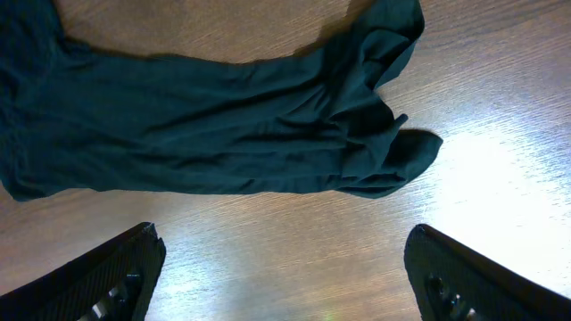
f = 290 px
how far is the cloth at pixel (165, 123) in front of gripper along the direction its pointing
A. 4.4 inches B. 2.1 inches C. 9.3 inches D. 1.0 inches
C
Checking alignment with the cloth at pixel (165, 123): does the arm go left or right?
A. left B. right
A
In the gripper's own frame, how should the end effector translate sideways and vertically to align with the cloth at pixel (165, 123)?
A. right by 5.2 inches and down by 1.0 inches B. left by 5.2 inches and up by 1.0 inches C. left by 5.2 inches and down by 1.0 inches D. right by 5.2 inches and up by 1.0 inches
C
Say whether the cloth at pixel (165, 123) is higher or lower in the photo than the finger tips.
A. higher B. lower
A
